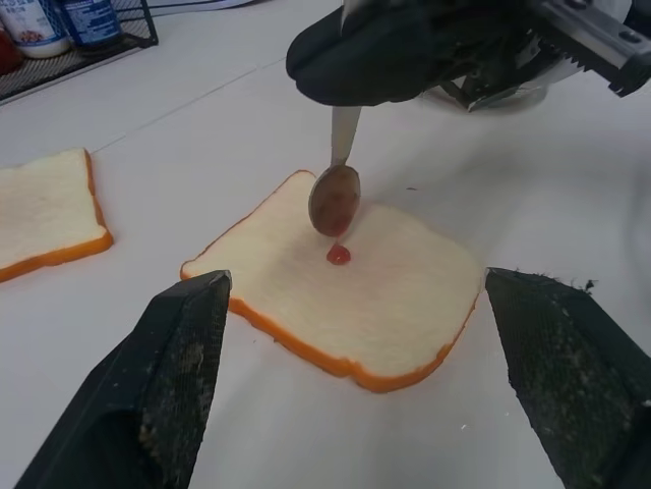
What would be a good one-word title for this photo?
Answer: Sandwich-making
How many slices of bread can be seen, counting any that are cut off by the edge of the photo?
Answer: two slices
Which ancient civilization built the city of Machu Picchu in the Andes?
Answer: The Inca built Machu Picchu.
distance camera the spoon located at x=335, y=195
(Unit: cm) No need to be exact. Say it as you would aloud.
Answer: Eighteen centimetres.
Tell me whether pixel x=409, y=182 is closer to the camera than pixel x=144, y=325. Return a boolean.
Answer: False
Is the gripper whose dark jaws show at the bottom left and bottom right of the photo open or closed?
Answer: It is open, with its two jaws spread wide apart.
